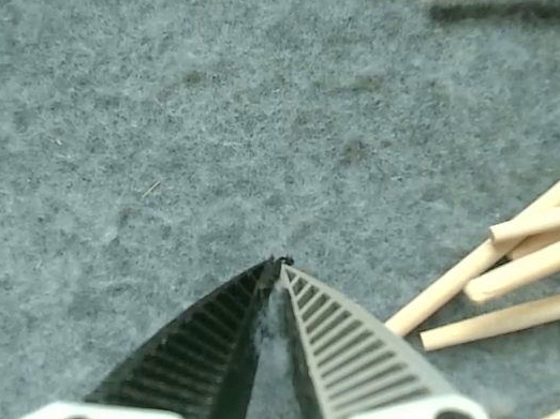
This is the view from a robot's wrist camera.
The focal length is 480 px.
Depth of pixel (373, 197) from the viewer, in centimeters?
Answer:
It's about 12.9 centimeters away.
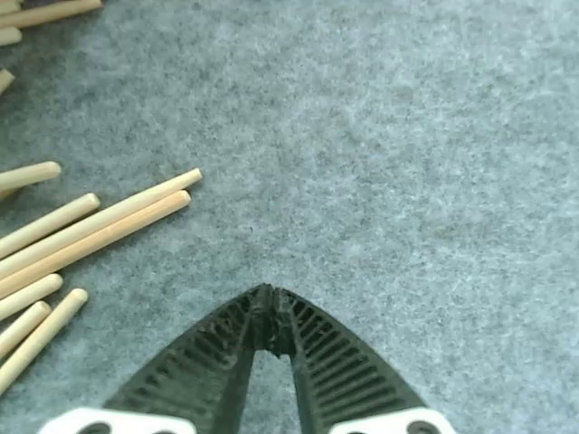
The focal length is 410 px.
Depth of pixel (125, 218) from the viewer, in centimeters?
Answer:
It's about 13.8 centimeters away.
